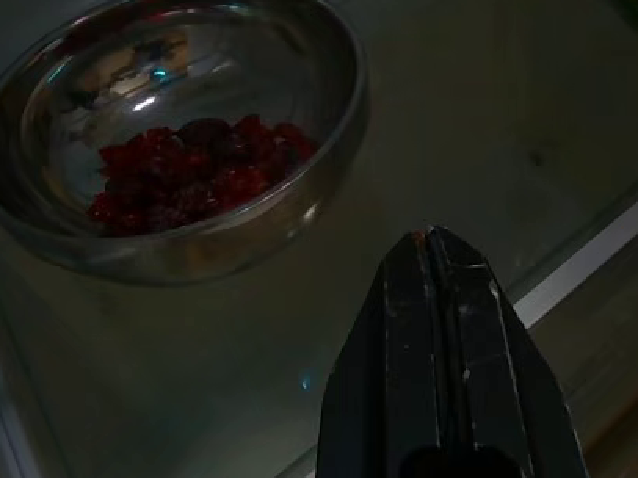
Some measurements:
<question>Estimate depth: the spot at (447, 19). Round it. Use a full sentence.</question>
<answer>From the viewpoint of this photo, the spot at (447, 19) is 40 centimetres away.</answer>
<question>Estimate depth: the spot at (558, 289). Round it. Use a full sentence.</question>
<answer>From the viewpoint of this photo, the spot at (558, 289) is 27 centimetres away.</answer>
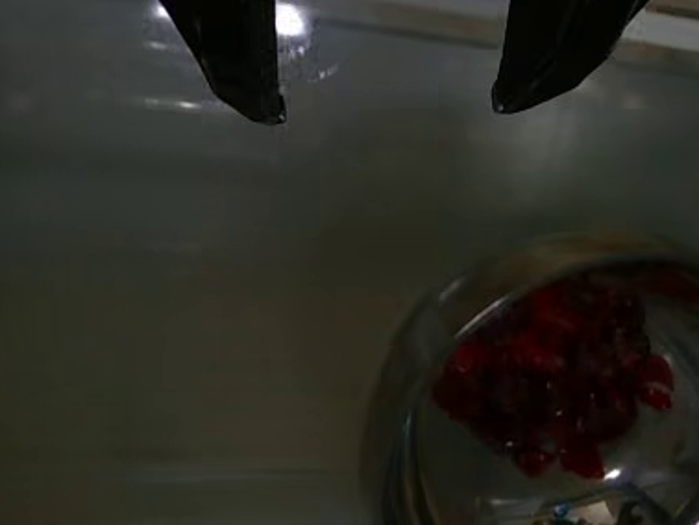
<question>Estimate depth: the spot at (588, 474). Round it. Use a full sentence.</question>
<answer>From the viewpoint of this photo, the spot at (588, 474) is 33 centimetres away.</answer>
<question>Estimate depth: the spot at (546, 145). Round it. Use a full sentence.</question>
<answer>From the viewpoint of this photo, the spot at (546, 145) is 32 centimetres away.</answer>
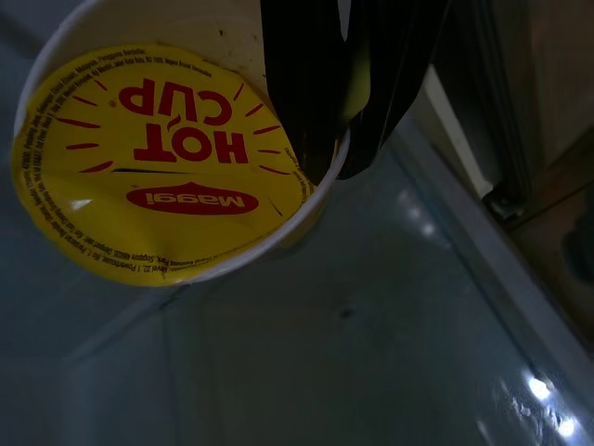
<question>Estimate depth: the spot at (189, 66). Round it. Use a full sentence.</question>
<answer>From the viewpoint of this photo, the spot at (189, 66) is 12 centimetres away.</answer>
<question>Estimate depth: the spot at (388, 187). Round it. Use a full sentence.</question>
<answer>From the viewpoint of this photo, the spot at (388, 187) is 25 centimetres away.</answer>
